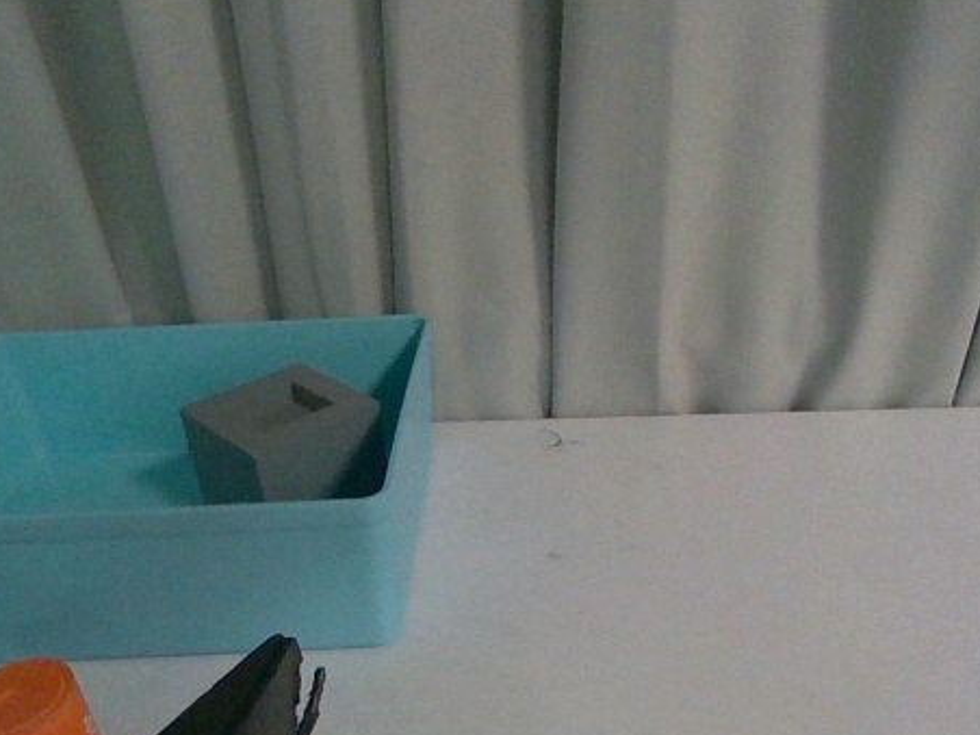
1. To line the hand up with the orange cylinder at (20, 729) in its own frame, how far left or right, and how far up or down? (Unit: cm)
20.9 cm left / 18.8 cm down
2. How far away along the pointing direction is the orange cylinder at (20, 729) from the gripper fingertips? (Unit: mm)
approximately 153 mm
